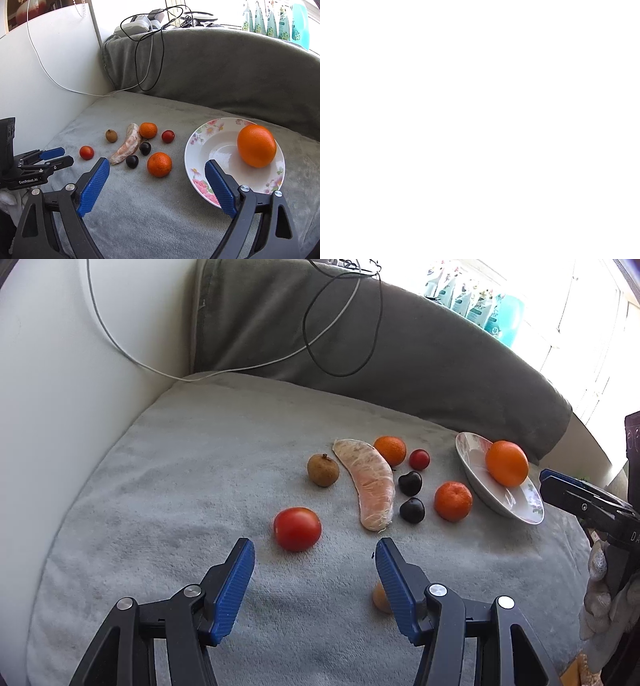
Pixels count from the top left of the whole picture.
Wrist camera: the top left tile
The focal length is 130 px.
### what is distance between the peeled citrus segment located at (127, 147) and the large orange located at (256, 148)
225 mm

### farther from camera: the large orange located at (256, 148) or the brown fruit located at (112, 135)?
the brown fruit

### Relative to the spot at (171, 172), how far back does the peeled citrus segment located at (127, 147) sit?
35 mm

